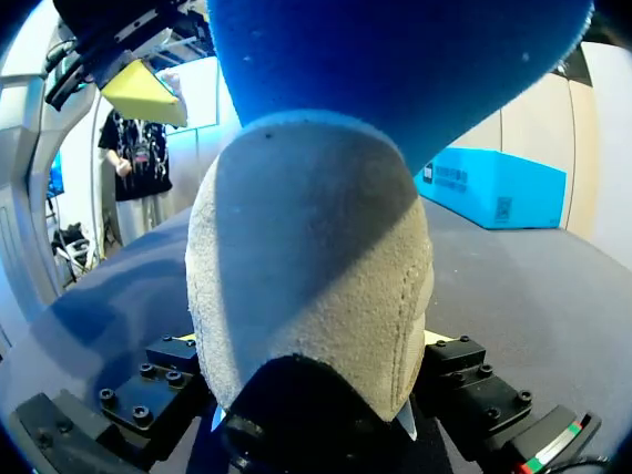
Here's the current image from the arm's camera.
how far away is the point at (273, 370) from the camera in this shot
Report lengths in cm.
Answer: The point at (273, 370) sits about 4.8 centimeters away.
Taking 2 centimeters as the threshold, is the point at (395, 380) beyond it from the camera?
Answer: Yes
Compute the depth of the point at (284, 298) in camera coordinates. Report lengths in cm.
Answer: Roughly 5.2 centimeters.
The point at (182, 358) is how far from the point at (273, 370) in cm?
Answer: Close to 4.2 centimeters.
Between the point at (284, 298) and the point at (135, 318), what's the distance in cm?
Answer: It's about 19.2 centimeters.
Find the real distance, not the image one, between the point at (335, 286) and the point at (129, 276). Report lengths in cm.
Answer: Estimated: 29.3 centimeters.
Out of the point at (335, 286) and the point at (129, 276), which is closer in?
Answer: Going with the point at (335, 286).
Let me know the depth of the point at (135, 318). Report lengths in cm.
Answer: The depth is 15.2 centimeters.
